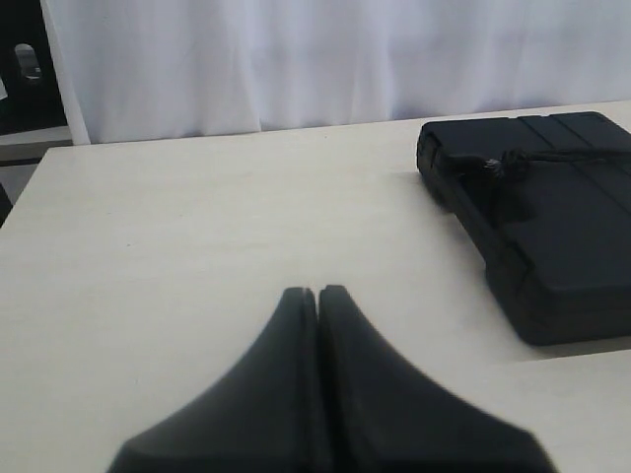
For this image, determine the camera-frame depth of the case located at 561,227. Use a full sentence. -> The distance between the lens and the case located at 561,227 is 0.378 m.
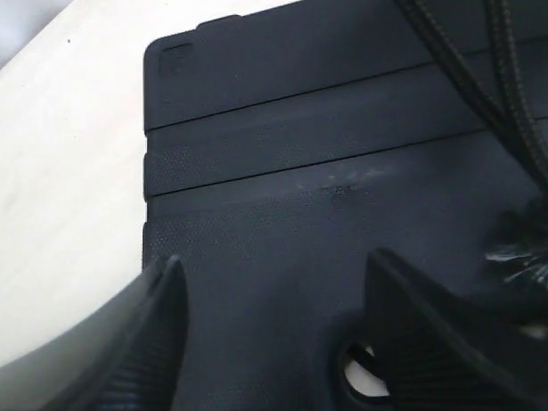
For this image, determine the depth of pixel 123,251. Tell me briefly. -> The distance between the lens and pixel 123,251 is 0.297 m.
